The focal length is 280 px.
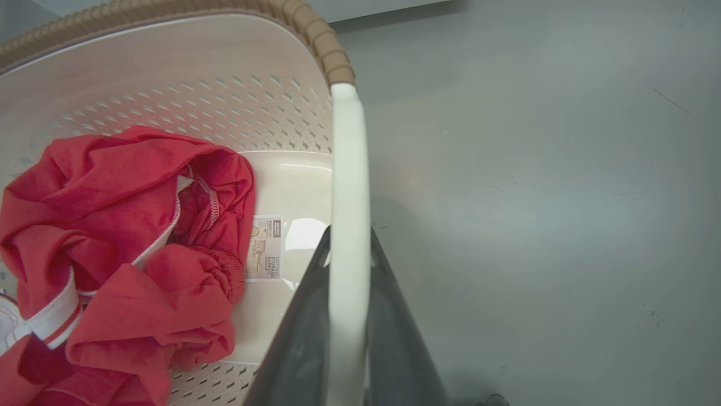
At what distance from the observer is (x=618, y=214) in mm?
319

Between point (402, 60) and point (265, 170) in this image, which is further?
point (402, 60)

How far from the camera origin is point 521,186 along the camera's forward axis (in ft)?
1.137

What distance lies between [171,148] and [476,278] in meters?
0.338

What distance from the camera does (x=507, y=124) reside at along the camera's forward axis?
354mm

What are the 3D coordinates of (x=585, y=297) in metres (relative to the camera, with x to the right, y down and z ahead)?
(0.267, 0.090, 0.320)

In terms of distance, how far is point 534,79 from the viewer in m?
0.351

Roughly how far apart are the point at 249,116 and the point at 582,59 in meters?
0.404

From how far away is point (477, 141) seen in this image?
35.9 centimetres

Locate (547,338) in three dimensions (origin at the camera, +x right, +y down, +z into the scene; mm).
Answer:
(222, 140, 323)

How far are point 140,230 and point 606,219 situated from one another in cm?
46.4

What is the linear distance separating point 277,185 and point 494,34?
35.5cm

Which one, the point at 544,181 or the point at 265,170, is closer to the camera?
the point at 265,170

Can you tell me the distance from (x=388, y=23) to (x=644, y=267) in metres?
0.438

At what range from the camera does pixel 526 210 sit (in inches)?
13.40

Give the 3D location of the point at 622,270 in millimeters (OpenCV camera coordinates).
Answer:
(307, 58, 313)

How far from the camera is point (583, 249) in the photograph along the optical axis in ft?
1.069

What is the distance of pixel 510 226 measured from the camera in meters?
0.340

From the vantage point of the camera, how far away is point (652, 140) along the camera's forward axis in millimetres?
311

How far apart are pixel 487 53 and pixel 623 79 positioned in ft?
0.541
